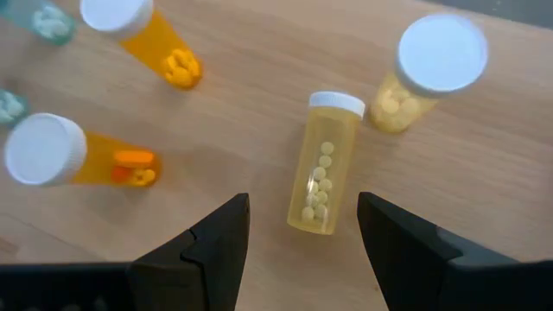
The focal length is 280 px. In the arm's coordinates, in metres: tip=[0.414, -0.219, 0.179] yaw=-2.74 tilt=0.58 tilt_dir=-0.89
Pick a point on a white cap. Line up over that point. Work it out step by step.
White cap: at (45, 149)
Going straight down, the gripper lands at: (312, 204)
Gap right in the picture ≈ -0.090 m
Gap up in the picture ≈ 0.018 m
Picture right, in the arm's axes = (cos(yaw), sin(yaw)) = (cos(-2.74), sin(-2.74)) = (-0.920, -0.391)
Picture up, in the arm's axes = (-sin(yaw), cos(yaw)) = (0.391, -0.920)
Move = gap right · picture right + gap up · picture up = -0.090 · (-0.920, -0.391) + 0.018 · (0.391, -0.920) = (0.090, 0.019) m
New position = tip + move = (0.414, -0.219) + (0.090, 0.019) = (0.504, -0.200) m
Distance to move = √(0.090² + 0.019²) = 0.092 m
Lined up to begin with (within 0.02 m)? 0.092 ≥ 0.02, so no
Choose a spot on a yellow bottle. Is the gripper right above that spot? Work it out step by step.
Yellow bottle: at (442, 47)
Going straight down, the gripper lands at: (312, 204)
Gap right in the picture ≈ 0.045 m
Gap up in the picture ≈ 0.046 m
Picture right, in the arm's axes = (cos(yaw), sin(yaw)) = (cos(-2.74), sin(-2.74)) = (-0.920, -0.391)
Picture up, in the arm's axes = (-sin(yaw), cos(yaw)) = (0.391, -0.920)
Move = gap right · picture right + gap up · picture up = 0.045 · (-0.920, -0.391) + 0.046 · (0.391, -0.920) = (-0.023, -0.060) m
New position = tip + move = (0.414, -0.219) + (-0.023, -0.060) = (0.391, -0.279) m
Distance to move = √((-0.023)² + (-0.060)²) = 0.064 m
Lined up (within 0.02 m)? 0.064 ≥ 0.02, so no
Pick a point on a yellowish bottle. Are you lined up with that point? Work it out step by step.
Yellowish bottle: at (337, 109)
Going straight down, the gripper lands at: (312, 204)
Gap right in the picture ≈ 0.014 m
Gap up in the picture ≈ 0.042 m
Picture right, in the arm's axes = (cos(yaw), sin(yaw)) = (cos(-2.74), sin(-2.74)) = (-0.920, -0.391)
Picture up, in the arm's axes = (-sin(yaw), cos(yaw)) = (0.391, -0.920)
Move = gap right · picture right + gap up · picture up = 0.014 · (-0.920, -0.391) + 0.042 · (0.391, -0.920) = (0.004, -0.044) m
New position = tip + move = (0.414, -0.219) + (0.004, -0.044) = (0.418, -0.263) m
Distance to move = √(0.004² + (-0.044)²) = 0.044 m
Lined up (within 0.02 m)? 0.044 ≥ 0.02, so no
